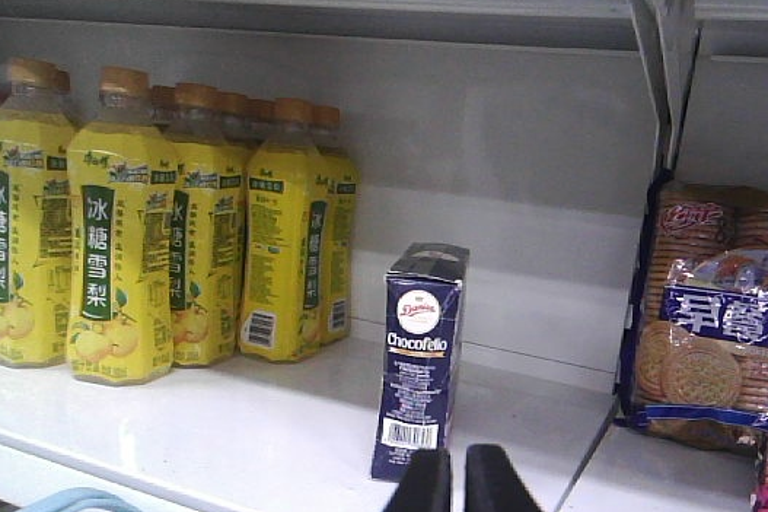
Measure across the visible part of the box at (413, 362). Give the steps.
Real span ≈ 4.0 cm
Opposite edges: (386, 360), (457, 367)
Span in the image = sqrt((457 - 386)^2 + (367 - 360)^2) = 71 px
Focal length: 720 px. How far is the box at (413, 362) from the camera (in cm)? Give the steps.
Depth = focal length * real span / span in the image = 720 * 4.0 / 71 = 40.6 cm
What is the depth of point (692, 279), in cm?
51.4
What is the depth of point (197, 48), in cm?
72.4
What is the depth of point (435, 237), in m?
0.67
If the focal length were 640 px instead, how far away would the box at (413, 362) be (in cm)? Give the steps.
Depth = focal length * real span / span in the image = 640 * 4.0 / 71 = 36.1 cm
